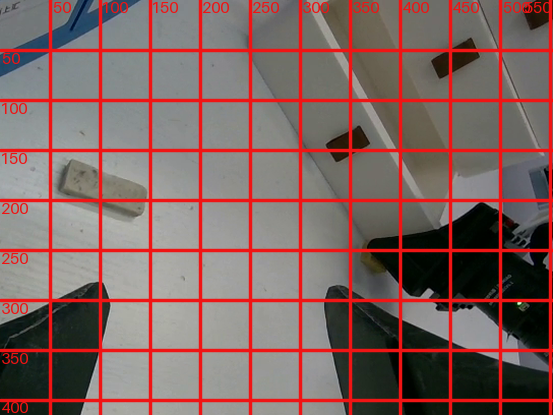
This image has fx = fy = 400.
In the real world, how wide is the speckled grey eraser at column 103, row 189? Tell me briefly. 2.1 cm wide.
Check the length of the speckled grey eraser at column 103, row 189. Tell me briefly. Approximately 5.5 cm.
